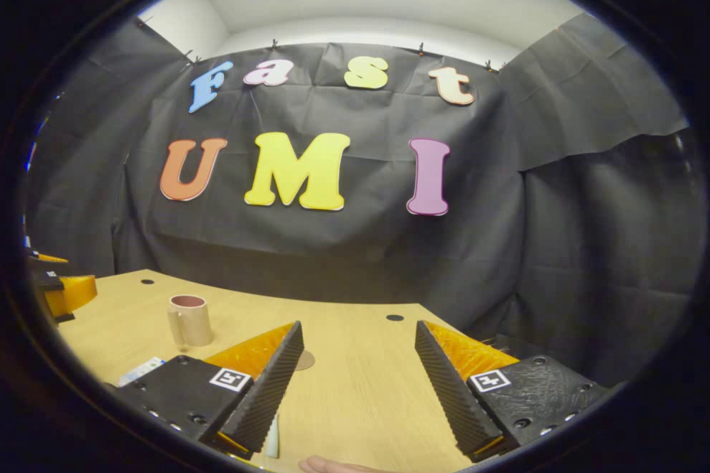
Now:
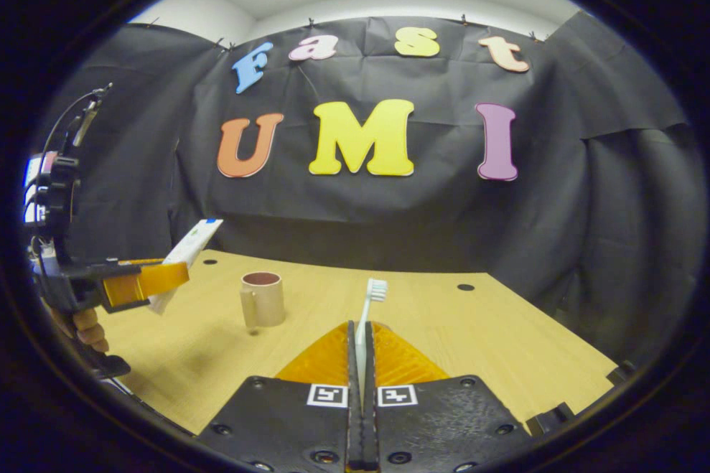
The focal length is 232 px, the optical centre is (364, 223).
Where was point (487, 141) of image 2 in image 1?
[418, 177]
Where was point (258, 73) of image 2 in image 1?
[212, 94]
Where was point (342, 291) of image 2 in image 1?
[269, 321]
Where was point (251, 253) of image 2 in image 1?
[187, 276]
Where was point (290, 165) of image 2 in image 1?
[227, 193]
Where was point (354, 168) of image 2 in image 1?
[287, 200]
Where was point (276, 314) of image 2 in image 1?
[204, 335]
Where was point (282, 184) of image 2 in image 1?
[218, 211]
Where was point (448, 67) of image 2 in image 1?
[391, 100]
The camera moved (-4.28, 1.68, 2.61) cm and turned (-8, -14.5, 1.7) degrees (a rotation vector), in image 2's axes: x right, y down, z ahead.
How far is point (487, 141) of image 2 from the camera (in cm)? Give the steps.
Match in image 1: (418, 177)
Lens distortion: too large to triangulate
Depth by eye ≈ 68.4 cm
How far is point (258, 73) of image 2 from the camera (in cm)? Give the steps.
Match in image 1: (212, 94)
Lens distortion: too large to triangulate
Depth by eye ≈ 81.3 cm
